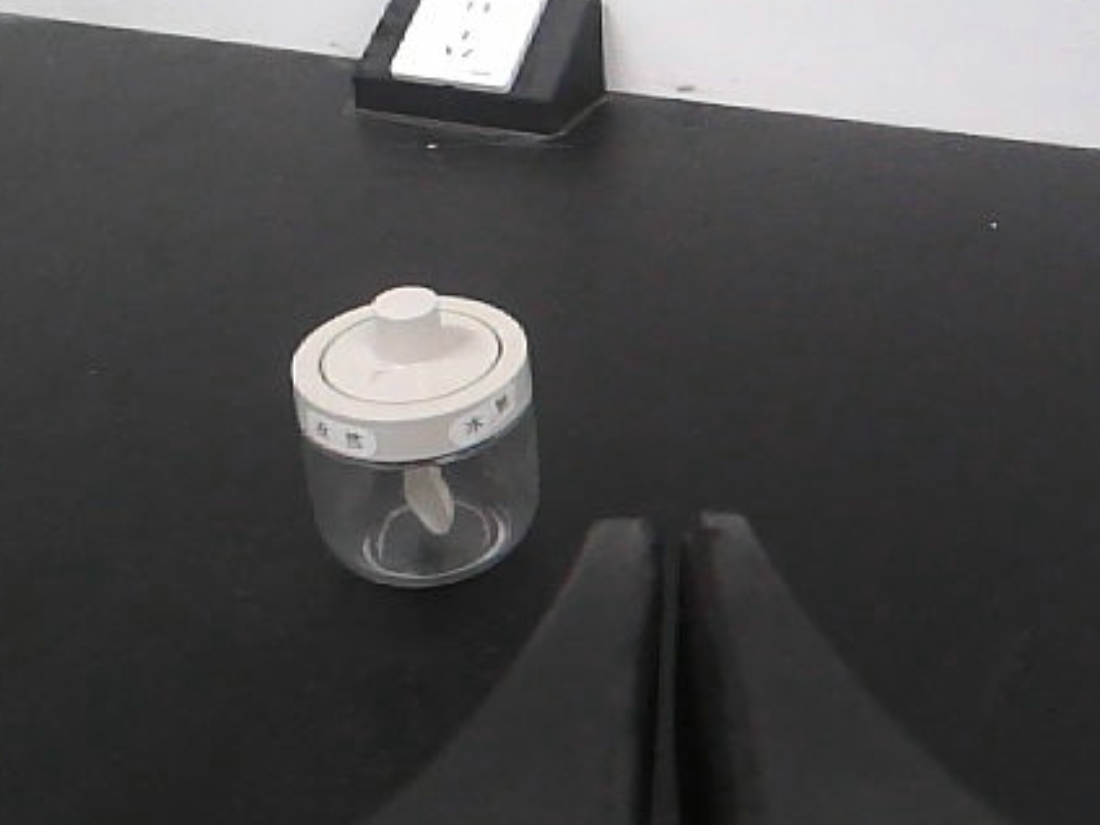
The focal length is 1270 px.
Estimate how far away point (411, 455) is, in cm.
40.8
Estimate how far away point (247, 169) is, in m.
0.774
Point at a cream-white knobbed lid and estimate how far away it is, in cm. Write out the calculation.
Position in the image: (416, 374)
Edges: (295, 385), (527, 362)
Size in the image = √((527 - 295)² + (385 - 362)²) = 233 px
Actual size ≈ 7.7 cm
Distance from the camera = focal length · actual size / size in the image = 1270 · 7.7 / 233 = 42.0 cm
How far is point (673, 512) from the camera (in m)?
0.487
